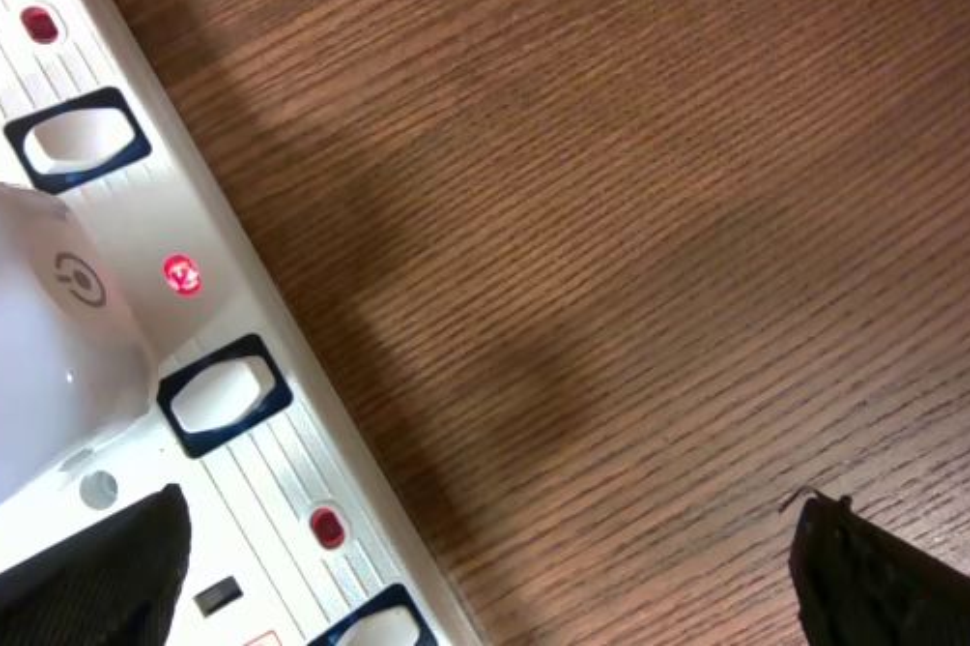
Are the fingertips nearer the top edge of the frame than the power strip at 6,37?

No.

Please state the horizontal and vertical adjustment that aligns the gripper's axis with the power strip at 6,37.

Left: 90 millimetres and up: 67 millimetres.

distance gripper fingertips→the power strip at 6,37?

About 124 millimetres.

